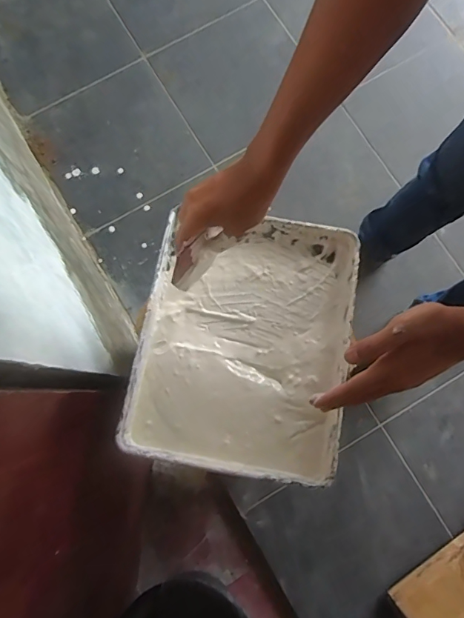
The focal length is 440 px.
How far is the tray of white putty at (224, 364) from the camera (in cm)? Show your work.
Edges: (265, 217), (227, 474)
Real size ≈ 35.7 cm
Size in pixels = √((265 - 227)² + (474 - 217)²) = 260 px
Depth = focal length × real size / size in pixels = 440 × 35.7 / 260 = 60.4 cm
